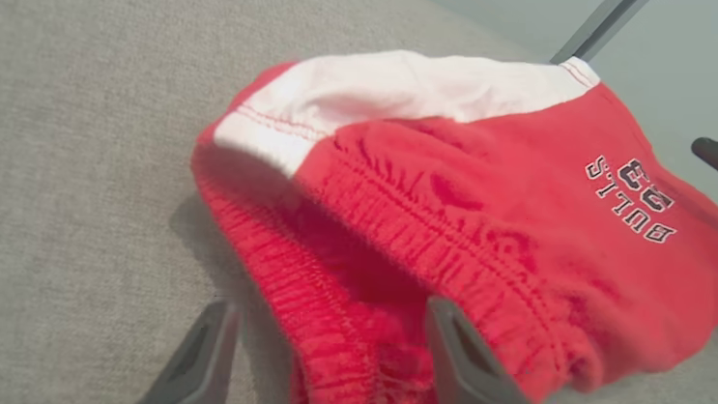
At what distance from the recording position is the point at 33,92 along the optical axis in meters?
0.15

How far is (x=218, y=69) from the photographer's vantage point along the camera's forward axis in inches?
7.61

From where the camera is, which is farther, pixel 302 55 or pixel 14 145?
pixel 302 55

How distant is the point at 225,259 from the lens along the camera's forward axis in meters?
0.14

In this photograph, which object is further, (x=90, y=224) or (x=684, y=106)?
(x=684, y=106)

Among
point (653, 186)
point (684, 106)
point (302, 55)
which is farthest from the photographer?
point (684, 106)

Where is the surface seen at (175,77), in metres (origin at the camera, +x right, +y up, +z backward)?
(-0.067, 0.045, -0.179)

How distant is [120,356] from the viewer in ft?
0.37

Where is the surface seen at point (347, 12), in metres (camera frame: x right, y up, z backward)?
(-0.007, 0.105, -0.287)

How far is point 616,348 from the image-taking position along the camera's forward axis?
0.16 meters

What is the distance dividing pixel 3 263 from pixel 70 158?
38 mm

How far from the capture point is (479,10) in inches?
29.45

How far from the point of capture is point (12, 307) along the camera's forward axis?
0.11m

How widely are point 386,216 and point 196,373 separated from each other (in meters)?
0.06

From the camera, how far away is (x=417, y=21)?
0.33m

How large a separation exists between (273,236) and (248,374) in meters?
0.04

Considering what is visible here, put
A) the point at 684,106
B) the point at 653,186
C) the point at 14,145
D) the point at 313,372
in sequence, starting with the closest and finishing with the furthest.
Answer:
1. the point at 313,372
2. the point at 14,145
3. the point at 653,186
4. the point at 684,106

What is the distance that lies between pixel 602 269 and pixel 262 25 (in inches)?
6.94

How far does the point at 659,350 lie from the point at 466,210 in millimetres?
97

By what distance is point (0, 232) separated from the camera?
116 millimetres

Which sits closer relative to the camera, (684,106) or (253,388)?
(253,388)

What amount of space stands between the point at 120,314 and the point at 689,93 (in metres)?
1.07

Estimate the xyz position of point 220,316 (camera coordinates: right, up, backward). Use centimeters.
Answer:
(-2.9, -2.4, -9.7)
